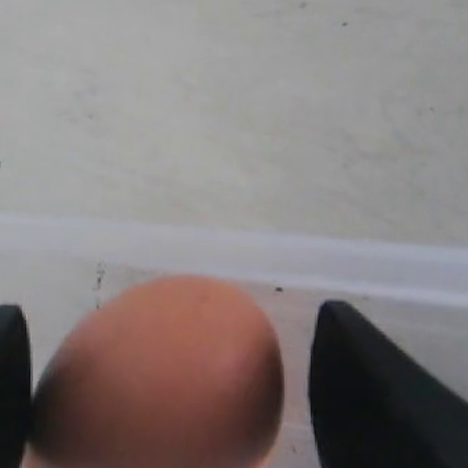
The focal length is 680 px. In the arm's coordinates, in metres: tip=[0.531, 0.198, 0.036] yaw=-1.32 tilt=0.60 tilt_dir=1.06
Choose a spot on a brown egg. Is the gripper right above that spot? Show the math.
Brown egg: pixel (158, 401)
Going straight down, the gripper lands at: (167, 350)
Offset right in the picture ≈ 0.005 m
Offset up in the picture ≈ -0.004 m
Picture right, in the arm's axes = (cos(yaw), sin(yaw)) = (cos(-1.32), sin(-1.32)) = (0.248, -0.969)
Picture up, in the arm's axes = (-sin(yaw), cos(yaw)) = (0.969, 0.248)
Move = offset right × picture right + offset up × picture up = 0.005 × (0.248, -0.969) + (-0.004) × (0.969, 0.248) = (-0.003, -0.006) m
Goal = tip + move = (0.531, 0.198) + (-0.003, -0.006) = (0.528, 0.192) m
Length of the move = √((-0.003)² + (-0.006)²) = 0.007 m
Lined up (within 0.02 m)? 0.007 < 0.02, so yes
